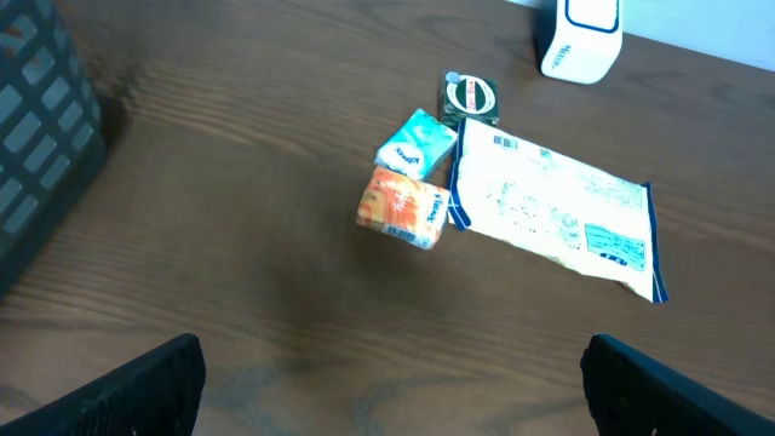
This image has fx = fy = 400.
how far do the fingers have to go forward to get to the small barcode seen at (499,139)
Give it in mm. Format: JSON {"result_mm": 308}
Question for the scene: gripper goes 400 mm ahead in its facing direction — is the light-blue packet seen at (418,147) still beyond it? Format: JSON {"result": false}
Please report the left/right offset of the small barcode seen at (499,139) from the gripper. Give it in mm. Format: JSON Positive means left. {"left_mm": -106}
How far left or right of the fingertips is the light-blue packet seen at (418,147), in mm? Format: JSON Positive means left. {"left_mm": -26}
